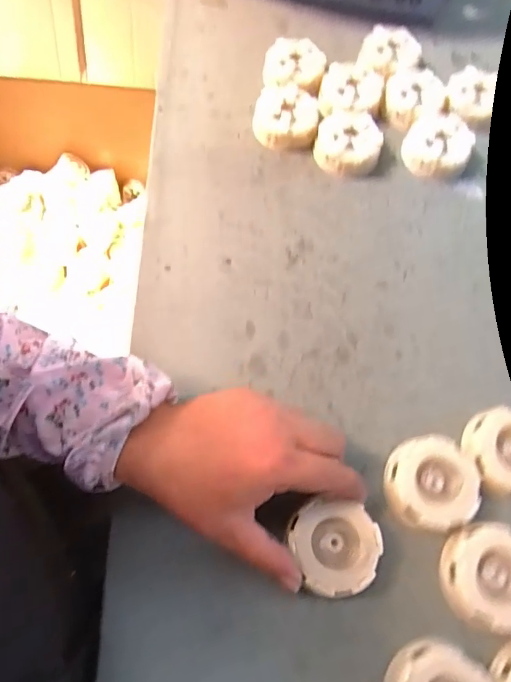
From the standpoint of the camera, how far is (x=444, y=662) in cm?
28.6

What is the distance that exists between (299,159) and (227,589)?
38.2 centimetres

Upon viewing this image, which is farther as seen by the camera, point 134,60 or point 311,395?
point 134,60

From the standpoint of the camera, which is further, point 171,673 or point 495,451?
point 495,451

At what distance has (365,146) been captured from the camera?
1.498 feet

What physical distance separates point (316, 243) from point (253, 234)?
5.7 centimetres

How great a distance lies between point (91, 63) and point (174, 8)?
47.6 centimetres

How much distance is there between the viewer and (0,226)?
102.7cm

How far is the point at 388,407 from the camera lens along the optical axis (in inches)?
14.70

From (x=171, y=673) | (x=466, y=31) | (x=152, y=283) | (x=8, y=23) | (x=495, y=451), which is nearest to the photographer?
(x=171, y=673)

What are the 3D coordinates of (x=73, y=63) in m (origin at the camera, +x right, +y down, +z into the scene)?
(-0.442, -0.672, 1.158)

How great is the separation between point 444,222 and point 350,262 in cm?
10.0

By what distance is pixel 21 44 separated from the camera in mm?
1116

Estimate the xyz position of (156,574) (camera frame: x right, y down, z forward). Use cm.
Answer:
(-6.3, 14.9, 30.6)

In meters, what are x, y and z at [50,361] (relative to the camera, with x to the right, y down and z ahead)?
(-0.126, 0.013, 0.294)

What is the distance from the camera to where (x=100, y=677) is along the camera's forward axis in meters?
0.29

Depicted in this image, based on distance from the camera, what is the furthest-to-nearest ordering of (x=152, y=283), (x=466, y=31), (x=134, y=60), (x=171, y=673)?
(x=134, y=60)
(x=466, y=31)
(x=152, y=283)
(x=171, y=673)

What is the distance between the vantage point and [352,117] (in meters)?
0.46

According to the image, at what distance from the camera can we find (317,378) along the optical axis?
377mm

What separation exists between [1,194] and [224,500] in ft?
3.46

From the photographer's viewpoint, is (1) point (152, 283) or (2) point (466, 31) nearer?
(1) point (152, 283)

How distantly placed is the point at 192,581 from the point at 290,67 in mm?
482

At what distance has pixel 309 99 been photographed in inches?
18.34
